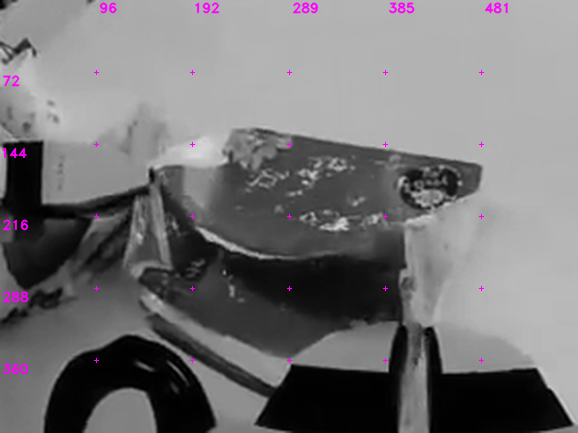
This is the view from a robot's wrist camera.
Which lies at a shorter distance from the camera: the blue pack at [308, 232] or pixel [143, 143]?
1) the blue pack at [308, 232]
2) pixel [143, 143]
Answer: 1
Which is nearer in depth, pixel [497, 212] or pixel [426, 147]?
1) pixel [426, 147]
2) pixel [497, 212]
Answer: 2
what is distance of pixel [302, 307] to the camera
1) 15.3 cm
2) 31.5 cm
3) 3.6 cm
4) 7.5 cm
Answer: 1
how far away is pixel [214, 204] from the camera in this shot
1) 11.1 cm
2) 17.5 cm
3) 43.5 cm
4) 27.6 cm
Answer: 2
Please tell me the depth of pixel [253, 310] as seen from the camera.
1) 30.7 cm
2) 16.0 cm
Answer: 2
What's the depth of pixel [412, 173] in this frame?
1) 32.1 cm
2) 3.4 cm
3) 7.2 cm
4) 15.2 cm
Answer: 4
